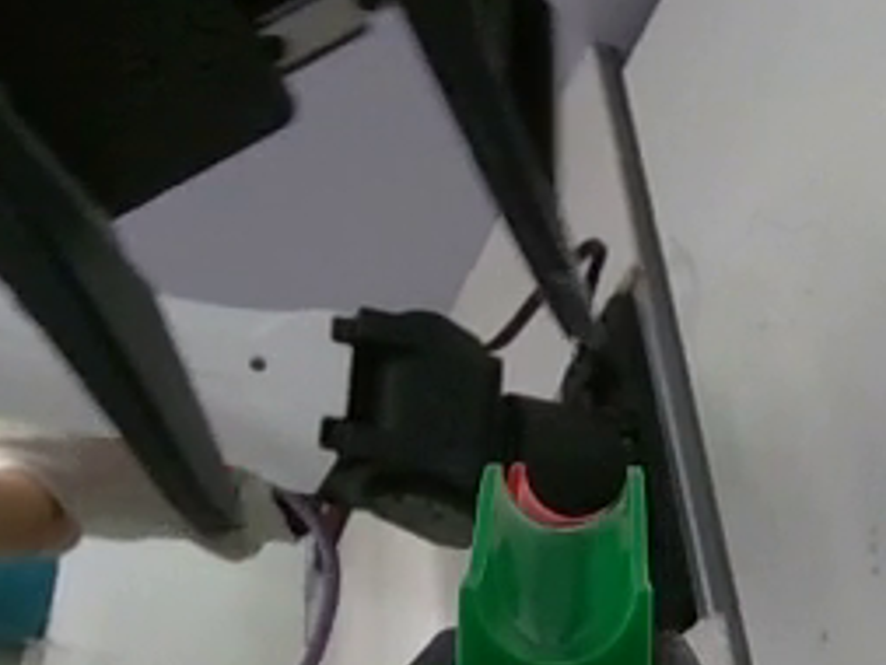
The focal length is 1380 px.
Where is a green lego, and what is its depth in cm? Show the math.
Pixel: (558, 596)
Edge pixels: (464, 584), (649, 584)
Span in the image = 649 - 464 = 185 px
Actual span: about 1.7 cm
Depth = focal length * actual span / span in the image = 1380 * 1.7 / 185 = 12.7 cm
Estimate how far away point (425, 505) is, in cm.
58.0
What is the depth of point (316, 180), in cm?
86.1
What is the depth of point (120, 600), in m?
2.717
